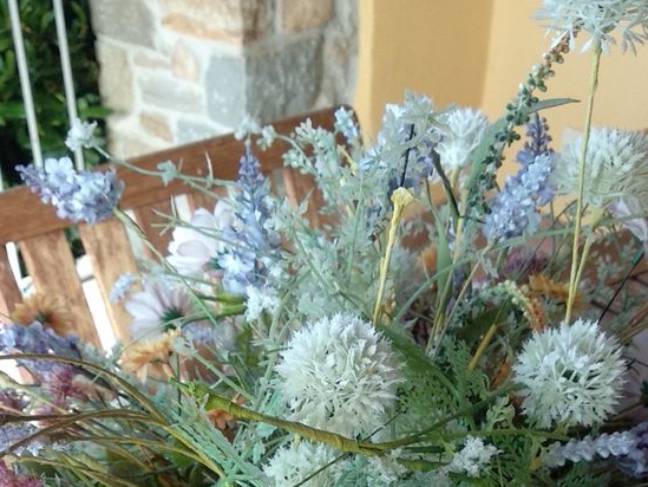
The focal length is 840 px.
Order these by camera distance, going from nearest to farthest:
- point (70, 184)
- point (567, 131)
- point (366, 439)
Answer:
1. point (366, 439)
2. point (70, 184)
3. point (567, 131)

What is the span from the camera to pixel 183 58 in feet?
6.89

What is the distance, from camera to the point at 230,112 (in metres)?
2.04

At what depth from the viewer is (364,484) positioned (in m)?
0.47

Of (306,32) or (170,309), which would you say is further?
(306,32)

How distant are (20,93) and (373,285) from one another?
2.09 meters

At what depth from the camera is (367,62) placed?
219cm

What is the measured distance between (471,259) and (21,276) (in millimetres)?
2041

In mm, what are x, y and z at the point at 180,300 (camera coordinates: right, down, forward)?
(-124, 49, 719)

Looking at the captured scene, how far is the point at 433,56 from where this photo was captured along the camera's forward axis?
229cm

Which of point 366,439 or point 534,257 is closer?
point 366,439

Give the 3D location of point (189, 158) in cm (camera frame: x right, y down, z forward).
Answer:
(-19, -12, 116)

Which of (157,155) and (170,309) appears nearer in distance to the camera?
(170,309)

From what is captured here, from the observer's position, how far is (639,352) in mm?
624

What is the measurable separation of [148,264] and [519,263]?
1.02ft

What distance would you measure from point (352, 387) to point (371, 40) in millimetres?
1849

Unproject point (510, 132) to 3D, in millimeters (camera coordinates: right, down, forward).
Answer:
(126, -75, 570)

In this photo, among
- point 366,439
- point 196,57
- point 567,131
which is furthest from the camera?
point 196,57

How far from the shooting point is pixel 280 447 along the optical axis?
0.51m

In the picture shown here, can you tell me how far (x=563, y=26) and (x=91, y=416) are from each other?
1.11 ft

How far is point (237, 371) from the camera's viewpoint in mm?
593

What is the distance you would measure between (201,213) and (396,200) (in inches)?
11.5

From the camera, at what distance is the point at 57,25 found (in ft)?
7.47
